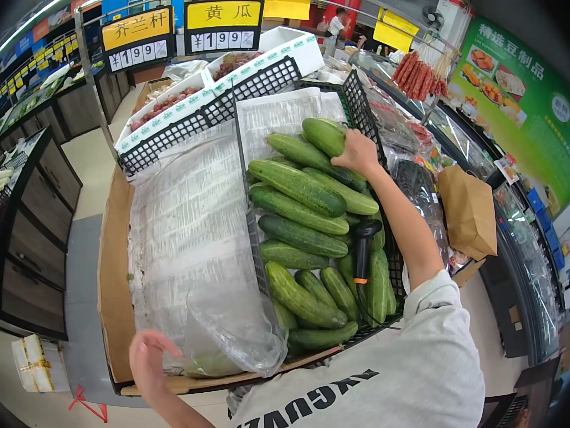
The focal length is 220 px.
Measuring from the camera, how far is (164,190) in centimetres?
67.6

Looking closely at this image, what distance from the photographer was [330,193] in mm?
428

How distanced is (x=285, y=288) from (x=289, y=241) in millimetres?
100

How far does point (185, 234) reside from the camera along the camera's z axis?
57.0cm

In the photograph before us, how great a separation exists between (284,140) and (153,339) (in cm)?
46.8

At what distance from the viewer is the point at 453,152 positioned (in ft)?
5.74

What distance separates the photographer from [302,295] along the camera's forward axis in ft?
1.45

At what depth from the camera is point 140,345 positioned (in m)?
0.19

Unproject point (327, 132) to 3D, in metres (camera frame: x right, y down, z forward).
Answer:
(0.095, -0.179, 0.457)

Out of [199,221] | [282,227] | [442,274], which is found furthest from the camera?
[199,221]

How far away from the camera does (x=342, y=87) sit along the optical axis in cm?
69.3

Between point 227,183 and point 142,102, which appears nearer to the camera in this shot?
point 227,183

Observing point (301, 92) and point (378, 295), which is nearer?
point (378, 295)

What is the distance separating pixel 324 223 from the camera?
0.47 m

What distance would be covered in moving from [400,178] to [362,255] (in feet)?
0.91

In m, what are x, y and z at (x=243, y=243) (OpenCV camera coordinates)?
(-0.102, 0.072, 0.528)

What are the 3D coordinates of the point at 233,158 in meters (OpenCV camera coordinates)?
(-0.155, -0.167, 0.634)

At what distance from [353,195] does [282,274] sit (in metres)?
0.25

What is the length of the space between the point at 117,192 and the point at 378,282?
0.84 meters

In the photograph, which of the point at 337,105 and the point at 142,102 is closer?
the point at 337,105

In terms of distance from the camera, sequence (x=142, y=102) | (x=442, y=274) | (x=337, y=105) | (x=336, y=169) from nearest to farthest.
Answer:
(x=442, y=274) < (x=336, y=169) < (x=337, y=105) < (x=142, y=102)

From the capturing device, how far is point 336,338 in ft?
1.49

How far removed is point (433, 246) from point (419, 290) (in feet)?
0.28
